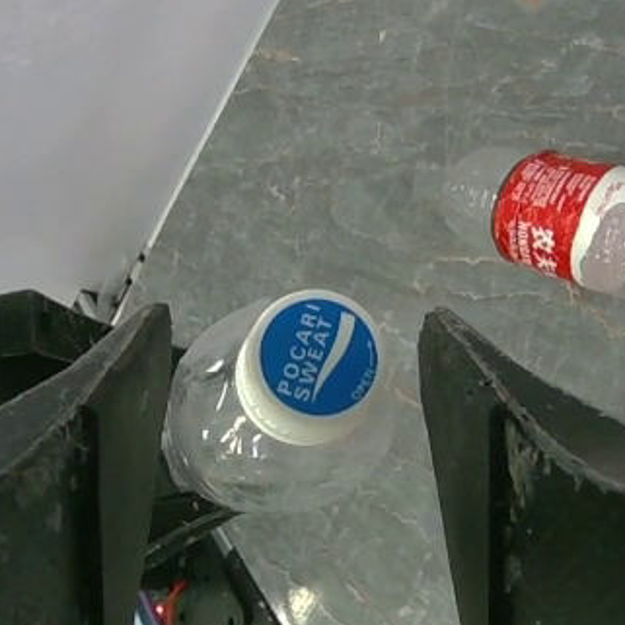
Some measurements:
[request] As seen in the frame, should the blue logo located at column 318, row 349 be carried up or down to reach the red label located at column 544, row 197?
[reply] up
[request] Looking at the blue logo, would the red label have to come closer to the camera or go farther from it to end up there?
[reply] closer
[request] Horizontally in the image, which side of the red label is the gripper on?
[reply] left
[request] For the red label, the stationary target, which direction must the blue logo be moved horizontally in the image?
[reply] right
